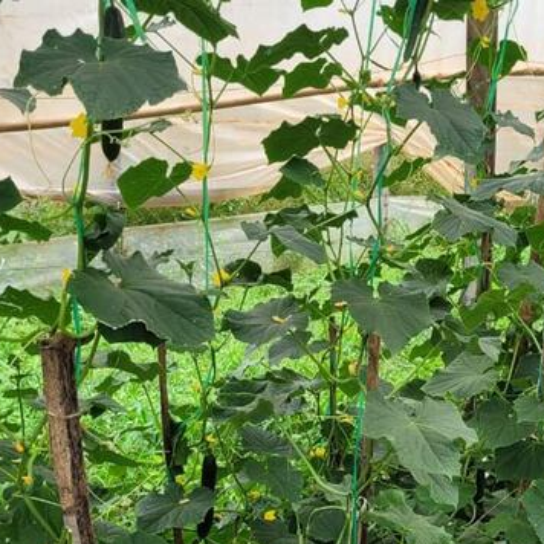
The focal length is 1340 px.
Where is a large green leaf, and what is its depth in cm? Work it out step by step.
Pixel: (98, 77)
Endpoints: (20, 61), (184, 84)
Size in pixels = sqrt((184 - 20)^2 + (84 - 61)^2) = 166 px
Actual size: about 21.2 cm
Depth = focal length * actual size / size in pixels = 1340 * 21.2 / 166 = 171.1 cm
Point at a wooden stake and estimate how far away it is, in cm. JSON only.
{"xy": [367, 443], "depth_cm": 254.5}
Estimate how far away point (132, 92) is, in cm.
168.7
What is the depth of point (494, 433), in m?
2.713
